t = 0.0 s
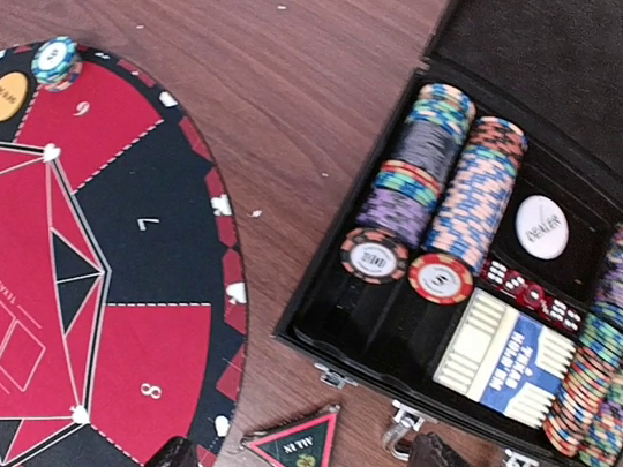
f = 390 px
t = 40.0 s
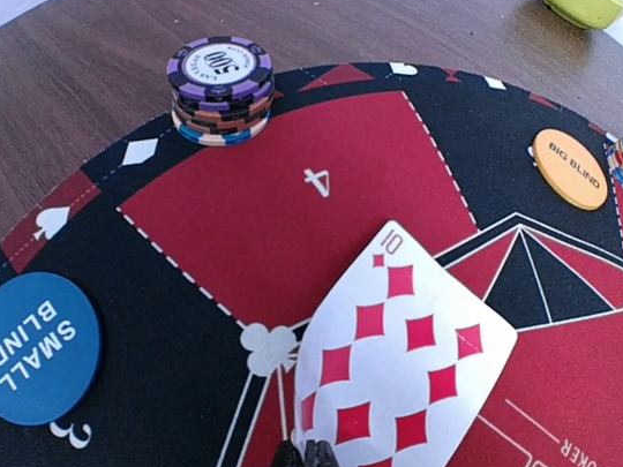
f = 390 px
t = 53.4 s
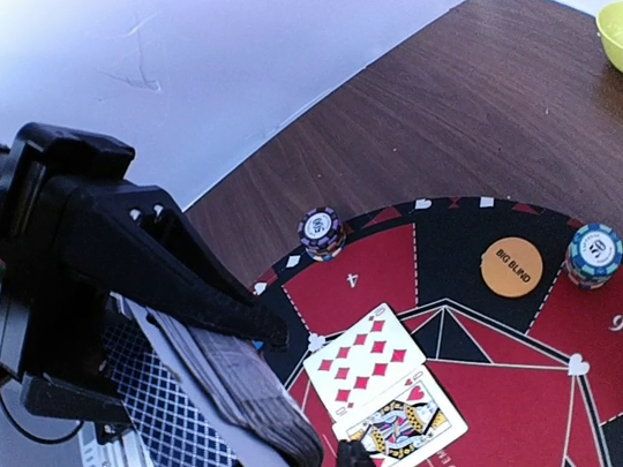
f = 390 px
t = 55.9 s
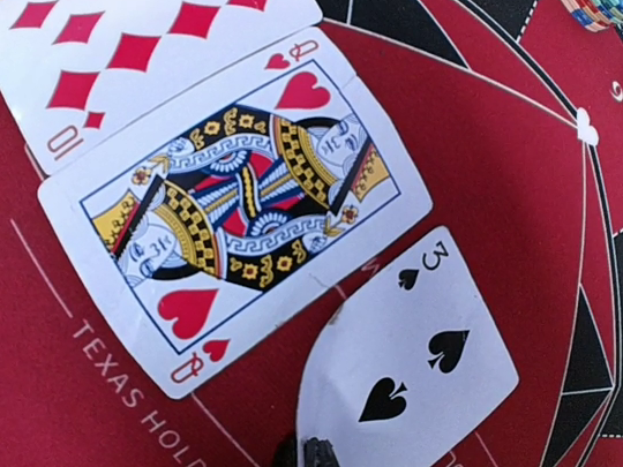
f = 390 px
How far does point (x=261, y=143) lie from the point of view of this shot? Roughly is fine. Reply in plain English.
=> 9 cm from the camera.
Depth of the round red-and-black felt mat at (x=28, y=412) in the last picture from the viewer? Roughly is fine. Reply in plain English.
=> I'd estimate 7 cm.
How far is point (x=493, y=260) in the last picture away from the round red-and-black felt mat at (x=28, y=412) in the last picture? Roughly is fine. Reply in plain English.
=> It comes to 14 cm.
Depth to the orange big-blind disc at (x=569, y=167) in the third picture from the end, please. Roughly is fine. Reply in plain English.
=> 17 cm or so.
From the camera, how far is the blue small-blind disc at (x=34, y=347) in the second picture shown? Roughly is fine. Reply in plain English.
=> Roughly 9 cm.
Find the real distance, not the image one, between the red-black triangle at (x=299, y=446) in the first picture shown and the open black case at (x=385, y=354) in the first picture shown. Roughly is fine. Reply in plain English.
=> Around 8 cm.
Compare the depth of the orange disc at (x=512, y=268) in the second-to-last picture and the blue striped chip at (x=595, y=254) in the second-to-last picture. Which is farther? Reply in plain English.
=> The orange disc is the more distant one.
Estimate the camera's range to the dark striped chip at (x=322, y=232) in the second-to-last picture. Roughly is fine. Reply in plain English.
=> About 35 cm from the camera.
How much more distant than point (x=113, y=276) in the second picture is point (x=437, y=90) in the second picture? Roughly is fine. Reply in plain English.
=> By about 7 cm.
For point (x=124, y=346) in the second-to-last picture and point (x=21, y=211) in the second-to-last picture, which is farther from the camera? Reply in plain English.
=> Looks like point (x=124, y=346) in the second-to-last picture.
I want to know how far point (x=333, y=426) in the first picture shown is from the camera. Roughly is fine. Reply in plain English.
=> I'd say 23 cm.
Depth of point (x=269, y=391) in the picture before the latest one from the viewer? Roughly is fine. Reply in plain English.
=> Point (x=269, y=391) in the picture before the latest one sits about 9 cm away.
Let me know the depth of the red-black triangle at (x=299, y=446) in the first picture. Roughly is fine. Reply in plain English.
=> 23 cm or so.
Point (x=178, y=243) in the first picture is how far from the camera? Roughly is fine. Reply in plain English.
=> Around 25 cm.
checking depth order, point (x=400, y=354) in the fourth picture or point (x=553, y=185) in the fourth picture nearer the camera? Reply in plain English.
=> Point (x=400, y=354) in the fourth picture.
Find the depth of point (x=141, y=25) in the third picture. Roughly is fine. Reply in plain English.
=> Maybe 40 cm.
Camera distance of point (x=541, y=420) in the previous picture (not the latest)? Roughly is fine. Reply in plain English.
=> Close to 21 cm.
